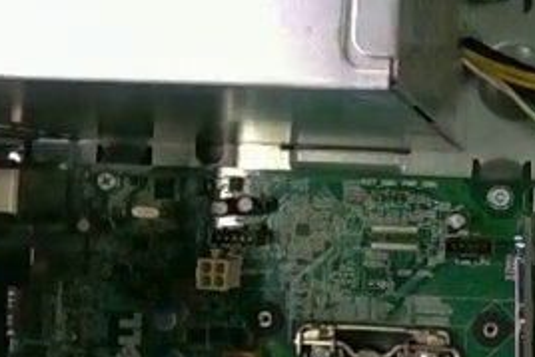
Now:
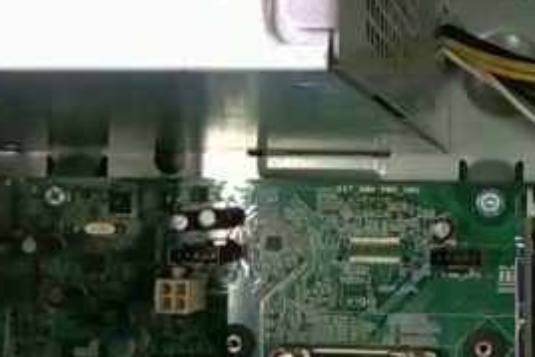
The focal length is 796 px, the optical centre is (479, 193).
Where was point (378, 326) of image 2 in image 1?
[396, 306]
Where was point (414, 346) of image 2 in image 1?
[428, 325]
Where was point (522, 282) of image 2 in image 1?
[526, 270]
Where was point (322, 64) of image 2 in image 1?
[384, 85]
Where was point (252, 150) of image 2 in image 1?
[285, 145]
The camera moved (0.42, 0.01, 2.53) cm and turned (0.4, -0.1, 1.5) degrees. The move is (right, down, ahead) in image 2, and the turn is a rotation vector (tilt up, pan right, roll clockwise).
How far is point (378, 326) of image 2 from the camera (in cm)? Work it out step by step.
Match in image 1: (396, 306)
Lens distortion: small
Corrected for the turn = (396, 306) rotated by (-0.4, 0.1, -1.5) degrees = (400, 314)
Disparity in x = 400 − 378 = 22 px
Pixels from centre = 400 − 479 = -79 px
Depth = (focal length × move right − pixels from centre × move ahead) / disparity = (796 × 0.42 − (-79) × 2.53) / 22 = (334.32 − (-199.87)) / 22 = 534.19 / 22 = 24.3 cm
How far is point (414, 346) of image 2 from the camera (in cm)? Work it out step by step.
Match in image 1: (428, 325)
Lens distortion: small
Corrected for the turn = (428, 325) rotated by (-0.4, 0.1, -1.5) degrees = (433, 332)
Disparity in x = 433 − 414 = 19 px
Pixels from centre = 433 − 479 = -46 px
Depth = (focal length × move right − pixels from centre × move ahead) / disparity = (796 × 0.42 − (-46) × 2.53) / 19 = (334.32 − (-116.38)) / 19 = 450.7 / 19 = 23.7 cm
